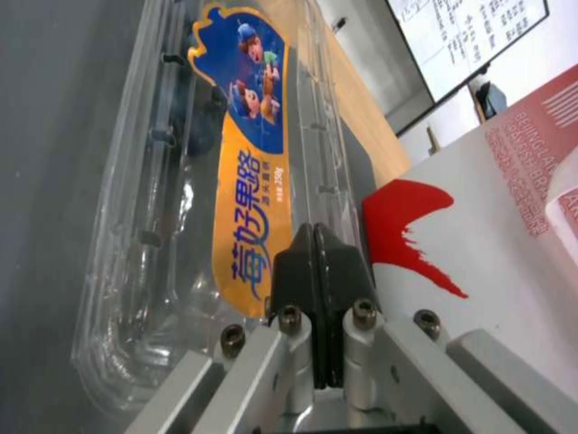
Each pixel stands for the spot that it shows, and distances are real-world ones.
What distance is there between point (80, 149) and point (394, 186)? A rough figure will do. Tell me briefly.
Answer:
About 30 centimetres apart.
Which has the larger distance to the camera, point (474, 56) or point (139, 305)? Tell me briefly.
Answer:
The more distant is point (474, 56).
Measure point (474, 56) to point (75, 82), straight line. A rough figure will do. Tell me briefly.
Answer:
It comes to 306 centimetres.
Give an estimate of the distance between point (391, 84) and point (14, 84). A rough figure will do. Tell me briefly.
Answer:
That's roughly 334 centimetres.
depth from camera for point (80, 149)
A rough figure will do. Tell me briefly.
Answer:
Somewhere near 13 centimetres.
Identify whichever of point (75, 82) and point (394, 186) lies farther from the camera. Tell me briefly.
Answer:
Probably point (394, 186).
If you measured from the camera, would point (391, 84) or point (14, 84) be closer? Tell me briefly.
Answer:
That would be point (14, 84).
